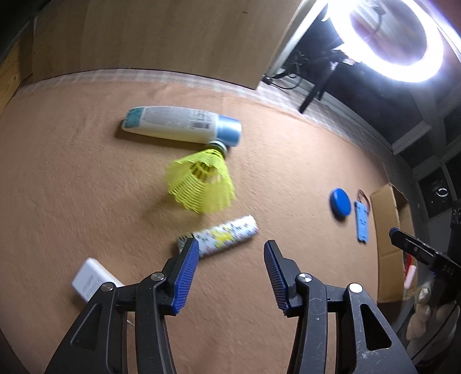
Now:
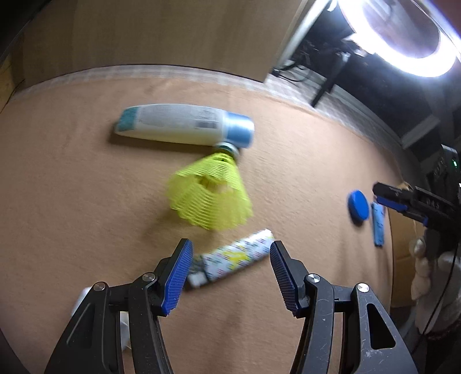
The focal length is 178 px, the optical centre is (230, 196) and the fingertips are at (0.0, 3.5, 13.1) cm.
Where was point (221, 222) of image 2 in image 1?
[210, 207]
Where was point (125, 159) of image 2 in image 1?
[130, 152]
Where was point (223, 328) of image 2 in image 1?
[210, 303]
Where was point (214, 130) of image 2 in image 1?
[207, 130]
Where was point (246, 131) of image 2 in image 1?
[235, 132]
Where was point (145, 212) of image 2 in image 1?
[145, 196]
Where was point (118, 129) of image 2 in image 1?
[124, 126]
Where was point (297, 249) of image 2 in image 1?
[278, 236]
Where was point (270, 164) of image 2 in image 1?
[255, 162]
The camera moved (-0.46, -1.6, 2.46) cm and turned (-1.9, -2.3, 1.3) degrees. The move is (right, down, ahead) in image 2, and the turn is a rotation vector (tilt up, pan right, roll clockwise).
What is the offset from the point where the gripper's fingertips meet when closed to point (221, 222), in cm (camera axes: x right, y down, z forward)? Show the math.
Match in image 1: (210, 207)
Lens distortion: small
Corrected for the turn = (210, 207) rotated by (1.9, 2.3, -1.3) degrees = (217, 201)
Shift in y = 201 − 222 = -21 px
Pixels from centre = 201 − 196 = 5 px
Depth = (focal length × move down − pixels from centre × move ahead) / shift = (178 × (-1.6) − 5 × 2.46) / (-21) = (-284.8 − 12.3) / (-21) = -297.1 / (-21) = 14.1 cm
Right of the camera = (x − centre x) × depth / focal length = (221 − 230) × 14.1 / 178 = -0.7 cm
Down from the camera = (y − centre y) × depth / focal length = (222 − 196) × 14.1 / 178 = 2.1 cm
Offset = (right, down, depth) − fingertips = (-0.7, 2.1, 14.1) − (0.0, 3.5, 13.1) = (-0.7, -1.4, 1.0) cm
Between the fingers? maybe
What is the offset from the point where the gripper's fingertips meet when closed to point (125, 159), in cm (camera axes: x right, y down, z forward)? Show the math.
Match in image 1: (130, 152)
Lens distortion: too large to triangulate
Estimated depth ≈ 13.8 cm
Right of the camera ≈ -9.5 cm
Down from the camera ≈ -3.3 cm
Offset = (right, down, depth) − fingertips = (-9.5, -3.3, 13.8) − (0.0, 3.5, 13.1) = (-9.5, -6.8, 0.7) cm
Between the fingers? no
